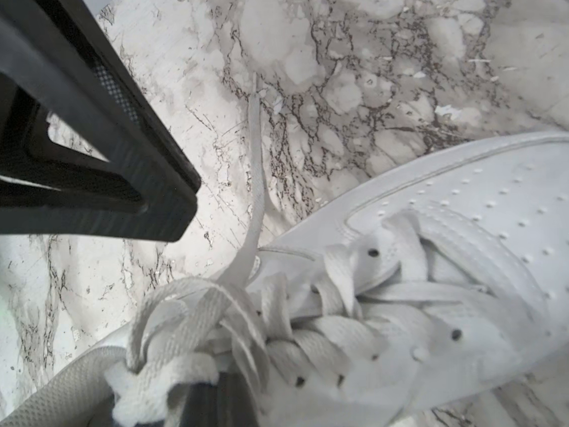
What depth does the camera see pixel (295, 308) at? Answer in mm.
120
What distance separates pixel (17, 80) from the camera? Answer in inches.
2.2
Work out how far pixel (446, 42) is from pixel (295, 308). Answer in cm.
19.8
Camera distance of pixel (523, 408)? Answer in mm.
173
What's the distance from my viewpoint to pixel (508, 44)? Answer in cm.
22.7
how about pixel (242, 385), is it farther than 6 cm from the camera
Yes
